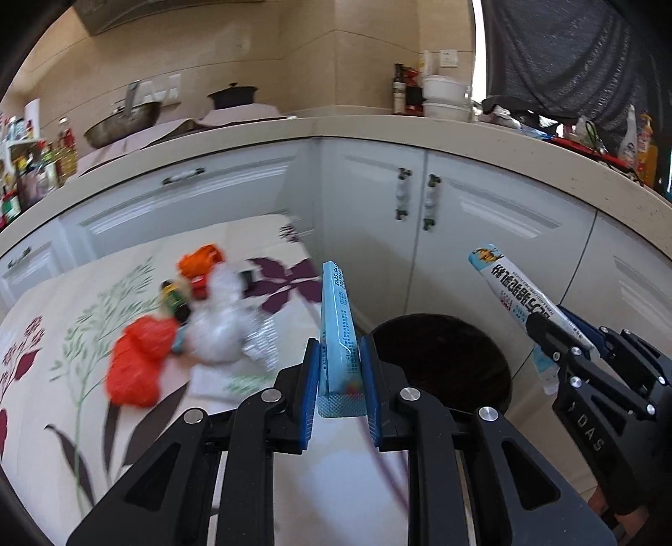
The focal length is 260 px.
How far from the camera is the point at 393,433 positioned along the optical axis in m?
0.064

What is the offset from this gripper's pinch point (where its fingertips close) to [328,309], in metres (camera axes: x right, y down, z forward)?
(-0.006, -0.020, 0.004)

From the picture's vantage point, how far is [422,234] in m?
0.548

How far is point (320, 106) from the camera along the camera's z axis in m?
0.804

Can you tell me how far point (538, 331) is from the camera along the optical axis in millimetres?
125

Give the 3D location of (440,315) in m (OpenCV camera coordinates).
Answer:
(0.197, 0.065, 0.474)

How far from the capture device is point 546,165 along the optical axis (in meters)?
0.247

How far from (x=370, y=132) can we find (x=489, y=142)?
0.295m

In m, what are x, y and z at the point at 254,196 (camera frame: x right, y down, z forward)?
(-0.249, -0.248, 0.694)

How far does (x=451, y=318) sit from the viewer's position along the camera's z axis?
470mm

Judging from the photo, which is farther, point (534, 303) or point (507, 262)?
point (507, 262)

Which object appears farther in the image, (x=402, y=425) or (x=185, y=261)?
(x=185, y=261)

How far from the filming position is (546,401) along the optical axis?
366 millimetres

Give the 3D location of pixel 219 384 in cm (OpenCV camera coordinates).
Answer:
(-8.6, 7.4, 16.1)

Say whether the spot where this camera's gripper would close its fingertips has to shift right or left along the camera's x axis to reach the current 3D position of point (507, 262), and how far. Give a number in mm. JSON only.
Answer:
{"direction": "right", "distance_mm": 131}

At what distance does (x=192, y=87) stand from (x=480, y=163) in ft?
3.874

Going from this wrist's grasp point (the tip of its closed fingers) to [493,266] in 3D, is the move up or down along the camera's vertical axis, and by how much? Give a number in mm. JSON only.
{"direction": "up", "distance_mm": 47}

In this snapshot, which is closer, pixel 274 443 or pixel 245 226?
pixel 274 443

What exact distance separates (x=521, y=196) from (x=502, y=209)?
0.046 meters

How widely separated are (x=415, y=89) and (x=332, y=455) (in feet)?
3.469

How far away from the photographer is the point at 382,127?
1.575 ft

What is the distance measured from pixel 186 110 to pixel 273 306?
114.6cm

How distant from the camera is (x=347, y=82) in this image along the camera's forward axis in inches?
27.97

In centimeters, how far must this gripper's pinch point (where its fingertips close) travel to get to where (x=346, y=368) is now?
2.5

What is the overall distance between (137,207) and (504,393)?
0.894m

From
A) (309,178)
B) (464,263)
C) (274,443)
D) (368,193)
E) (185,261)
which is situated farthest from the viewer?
(309,178)

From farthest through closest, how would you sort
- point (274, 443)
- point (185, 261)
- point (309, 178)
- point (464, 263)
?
point (309, 178) → point (464, 263) → point (185, 261) → point (274, 443)
